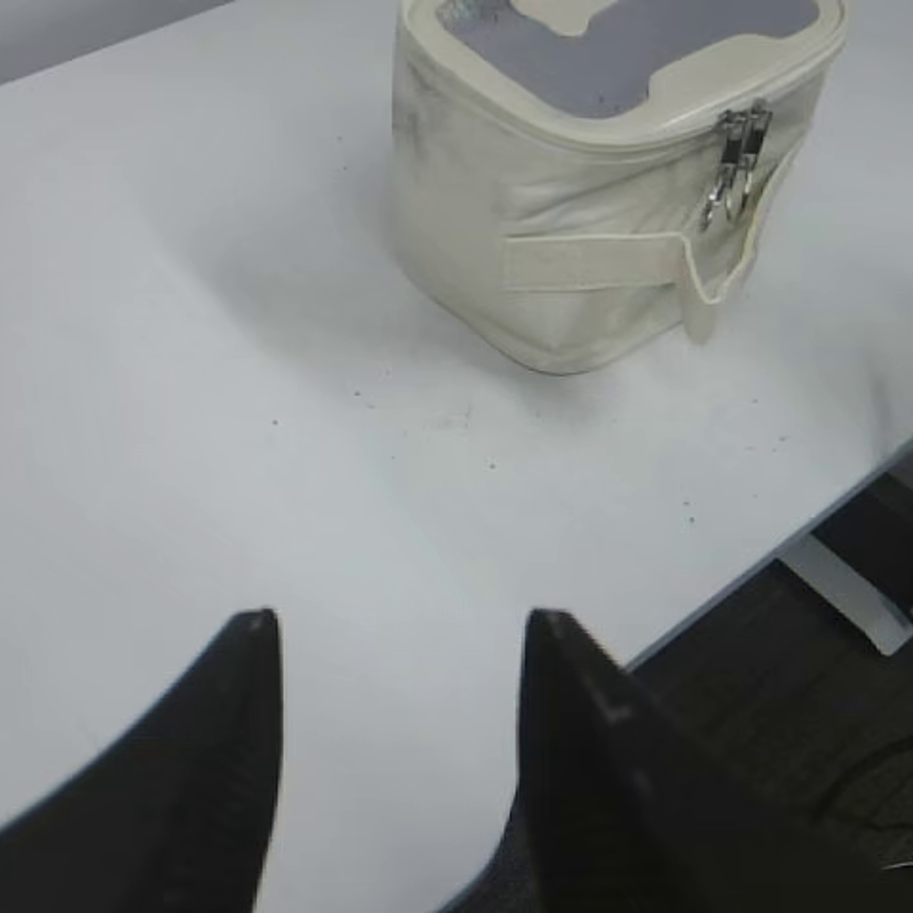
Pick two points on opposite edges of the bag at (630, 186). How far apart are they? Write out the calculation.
Real size ≈ 17.9 cm
Opposite edges: (396, 186), (777, 186)
Size in the image = 777 - 396 = 381 px
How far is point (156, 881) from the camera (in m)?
0.064
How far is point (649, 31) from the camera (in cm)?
41.8
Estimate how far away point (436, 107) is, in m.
0.408
